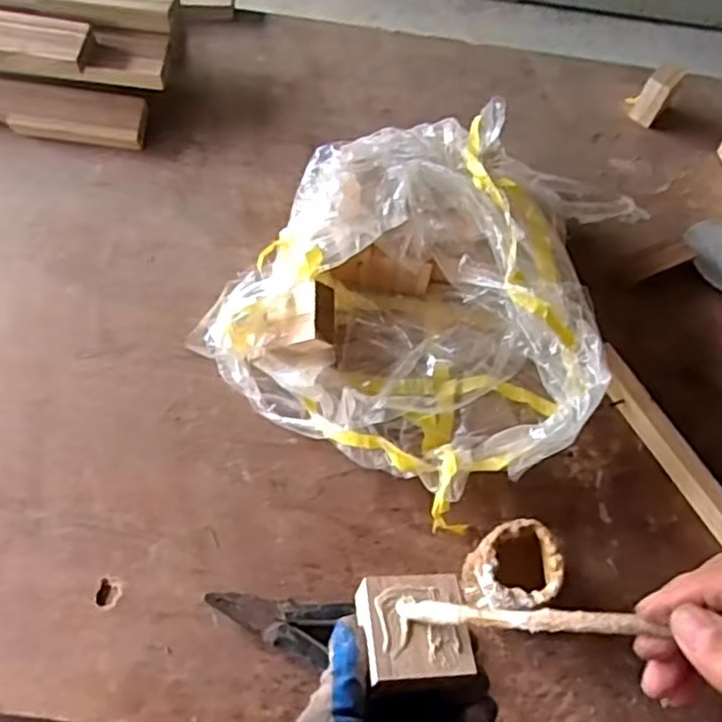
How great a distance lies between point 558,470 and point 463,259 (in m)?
0.214

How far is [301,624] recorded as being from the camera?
55.1 cm

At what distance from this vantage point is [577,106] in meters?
0.819

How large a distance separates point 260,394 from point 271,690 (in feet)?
0.828

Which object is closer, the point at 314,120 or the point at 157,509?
the point at 157,509

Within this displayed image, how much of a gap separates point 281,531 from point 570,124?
574mm

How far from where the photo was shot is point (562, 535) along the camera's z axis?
0.607 m

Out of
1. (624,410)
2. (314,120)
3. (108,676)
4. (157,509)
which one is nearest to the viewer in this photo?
(108,676)

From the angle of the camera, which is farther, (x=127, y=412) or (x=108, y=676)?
(x=127, y=412)

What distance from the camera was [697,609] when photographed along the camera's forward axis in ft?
0.977

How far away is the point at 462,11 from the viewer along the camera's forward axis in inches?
74.66

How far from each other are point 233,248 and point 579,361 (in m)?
0.365

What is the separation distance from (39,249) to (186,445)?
0.280 metres

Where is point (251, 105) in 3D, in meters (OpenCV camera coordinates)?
(-0.131, -0.305, 0.819)

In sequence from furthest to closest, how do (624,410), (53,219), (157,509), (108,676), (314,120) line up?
(314,120) > (53,219) > (624,410) > (157,509) > (108,676)

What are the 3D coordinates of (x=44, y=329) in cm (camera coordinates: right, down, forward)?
(-31.5, -3.1, 68.2)

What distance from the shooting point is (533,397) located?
0.664 metres

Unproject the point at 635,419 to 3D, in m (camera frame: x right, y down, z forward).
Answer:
(0.262, 0.056, 0.656)

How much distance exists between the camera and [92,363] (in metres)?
0.669

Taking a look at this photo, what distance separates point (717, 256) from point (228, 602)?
1.989ft

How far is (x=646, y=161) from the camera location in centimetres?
80.1

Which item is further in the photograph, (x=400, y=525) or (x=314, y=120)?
(x=314, y=120)

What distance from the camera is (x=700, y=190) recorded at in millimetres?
774
